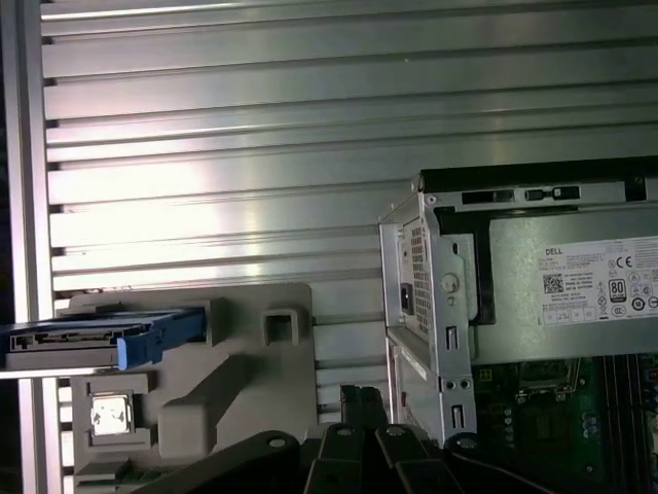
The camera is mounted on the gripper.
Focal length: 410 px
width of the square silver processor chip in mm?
approx. 33 mm
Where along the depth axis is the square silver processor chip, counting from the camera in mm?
approx. 346 mm
